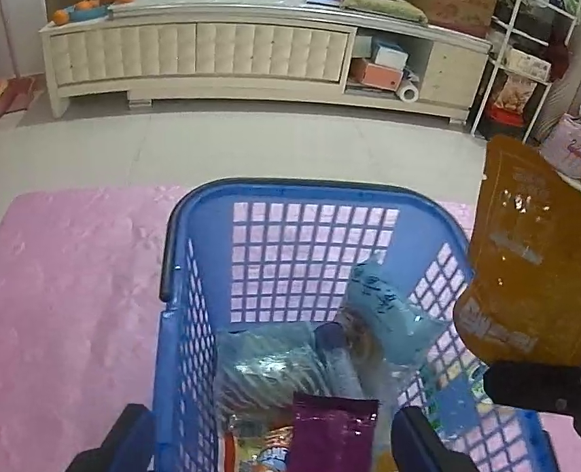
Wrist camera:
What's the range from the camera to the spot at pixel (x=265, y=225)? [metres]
0.261 metres.
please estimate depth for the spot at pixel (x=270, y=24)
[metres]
1.286 metres.
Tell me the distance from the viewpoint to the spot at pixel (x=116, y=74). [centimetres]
131.3 centimetres.
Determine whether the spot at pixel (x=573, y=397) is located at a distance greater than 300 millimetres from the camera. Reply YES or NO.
NO.
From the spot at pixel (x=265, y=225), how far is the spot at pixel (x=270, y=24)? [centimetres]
125.0 centimetres.
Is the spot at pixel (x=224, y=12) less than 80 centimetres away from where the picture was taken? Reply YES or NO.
NO.
